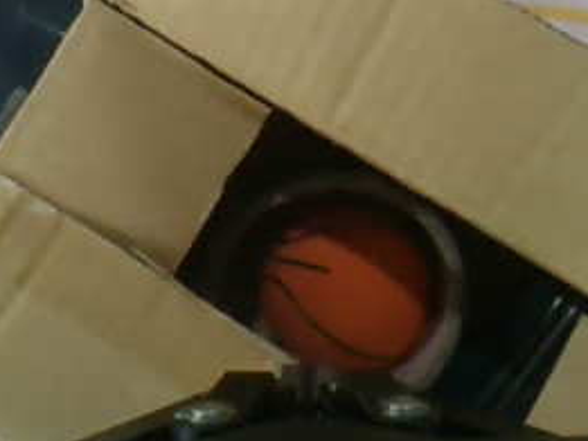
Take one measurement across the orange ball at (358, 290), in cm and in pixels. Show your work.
Real size ≈ 5.6 cm
Edges: (262, 290), (431, 290)
Size in pixels = 431 − 262 = 169 px
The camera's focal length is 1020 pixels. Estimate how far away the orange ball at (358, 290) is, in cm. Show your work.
Distance from the camera = focal length × real size / size in pixels = 1020 × 5.6 / 169 = 33.8 cm
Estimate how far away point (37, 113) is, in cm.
25.5
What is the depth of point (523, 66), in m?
0.228
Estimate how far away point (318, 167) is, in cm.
32.9
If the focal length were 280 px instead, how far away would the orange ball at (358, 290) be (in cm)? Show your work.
Distance from the camera = focal length × real size / size in pixels = 280 × 5.6 / 169 = 9.3 cm
